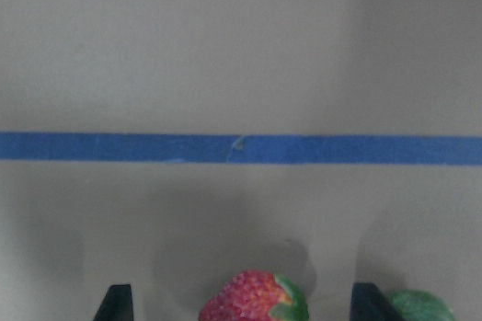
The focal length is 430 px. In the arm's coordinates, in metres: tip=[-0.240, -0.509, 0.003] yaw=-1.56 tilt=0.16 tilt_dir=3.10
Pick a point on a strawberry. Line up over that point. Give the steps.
Strawberry: pixel (257, 315)
Where the gripper would land: (241, 303)
Gap right in the picture ≈ 0.004 m
Gap up in the picture ≈ 0.009 m, ignoring height (the point only appears below the landing spot because of the viewpoint)
Picture right, in the arm's axes = (cos(yaw), sin(yaw)) = (cos(-1.56), sin(-1.56)) = (0.011, -1.000)
Picture up, in the arm's axes = (-sin(yaw), cos(yaw)) = (1.000, 0.011)
Move = gap right * picture right + gap up * picture up = 0.004 * (0.011, -1.000) + 0.009 * (1.000, 0.011) = (0.009, -0.004) m
New position = tip + move = (-0.240, -0.509) + (0.009, -0.004) = (-0.231, -0.513) m
Distance to move = sqrt(0.009^2 + (-0.004)^2) = 0.010 m
Lined up before moving (within 0.02 m)? 0.010 < 0.02, so yes
